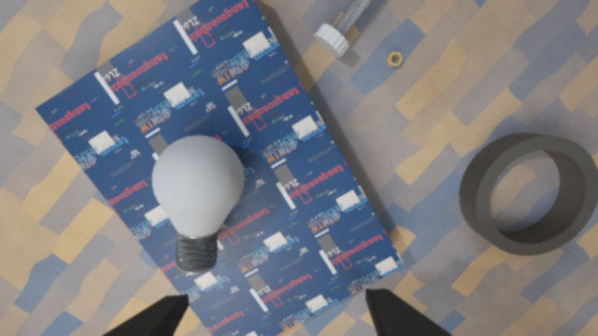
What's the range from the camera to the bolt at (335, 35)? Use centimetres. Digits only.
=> 20.7
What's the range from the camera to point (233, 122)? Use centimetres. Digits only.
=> 20.8
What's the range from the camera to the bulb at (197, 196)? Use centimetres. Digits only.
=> 16.4
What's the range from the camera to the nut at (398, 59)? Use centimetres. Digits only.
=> 23.2
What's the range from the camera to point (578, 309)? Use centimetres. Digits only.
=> 28.9
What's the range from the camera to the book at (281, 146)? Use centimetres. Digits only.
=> 21.3
